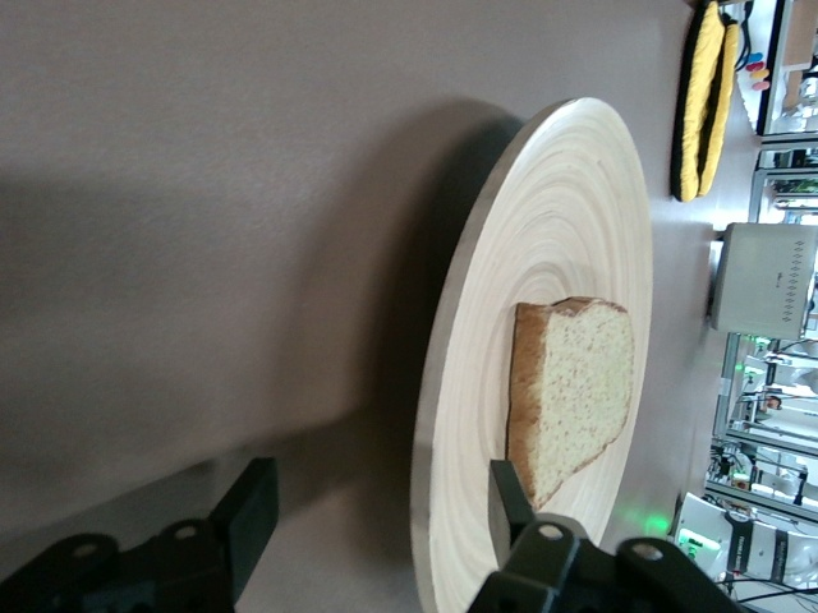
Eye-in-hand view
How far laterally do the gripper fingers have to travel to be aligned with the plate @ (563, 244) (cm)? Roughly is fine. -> 10 right
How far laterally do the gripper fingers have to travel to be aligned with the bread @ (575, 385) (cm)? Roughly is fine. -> 11 right
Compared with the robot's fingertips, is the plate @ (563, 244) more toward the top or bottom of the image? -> top
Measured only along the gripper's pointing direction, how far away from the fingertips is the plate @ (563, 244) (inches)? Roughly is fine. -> 6
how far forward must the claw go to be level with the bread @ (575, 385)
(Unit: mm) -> 144
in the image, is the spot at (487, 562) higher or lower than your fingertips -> lower
